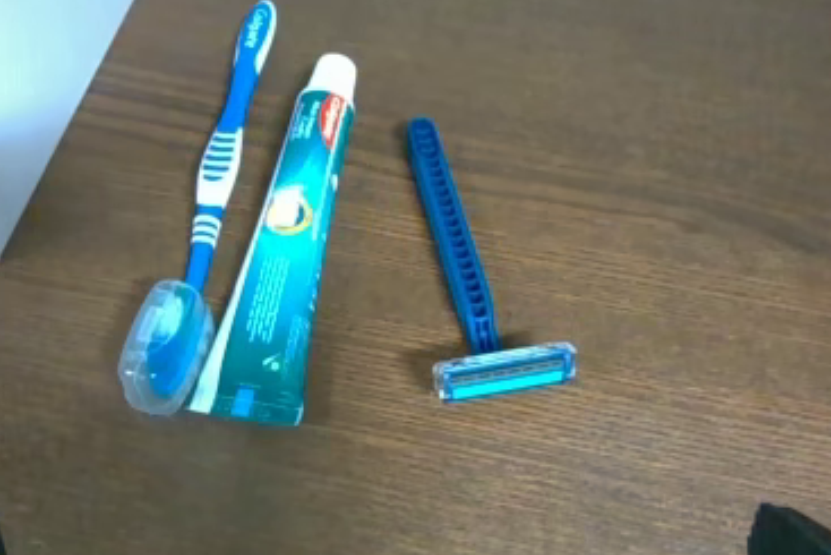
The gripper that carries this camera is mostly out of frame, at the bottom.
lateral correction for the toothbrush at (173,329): left
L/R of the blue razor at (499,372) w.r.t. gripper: right
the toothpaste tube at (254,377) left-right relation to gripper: left
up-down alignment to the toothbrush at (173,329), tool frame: down by 3.1 cm
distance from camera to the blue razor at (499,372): 21.9 cm
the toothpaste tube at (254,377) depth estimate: 22.0 cm
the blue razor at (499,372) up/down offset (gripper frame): down by 4.4 cm
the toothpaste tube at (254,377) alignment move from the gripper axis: left by 3.2 cm / down by 4.6 cm
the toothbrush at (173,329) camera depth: 21.5 cm
